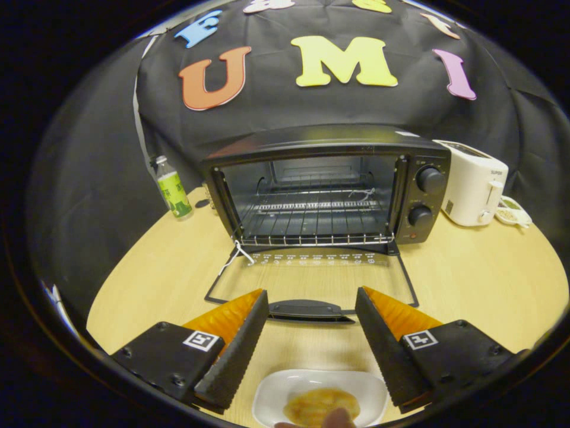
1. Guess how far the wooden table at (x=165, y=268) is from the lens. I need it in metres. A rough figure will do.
0.33 metres
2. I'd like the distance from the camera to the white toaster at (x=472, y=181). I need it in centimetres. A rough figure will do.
21 centimetres
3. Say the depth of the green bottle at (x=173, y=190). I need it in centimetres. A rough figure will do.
44 centimetres
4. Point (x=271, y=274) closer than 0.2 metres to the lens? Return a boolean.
False
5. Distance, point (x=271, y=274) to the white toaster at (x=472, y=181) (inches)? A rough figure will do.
16 inches
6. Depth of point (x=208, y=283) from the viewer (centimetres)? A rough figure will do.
28 centimetres
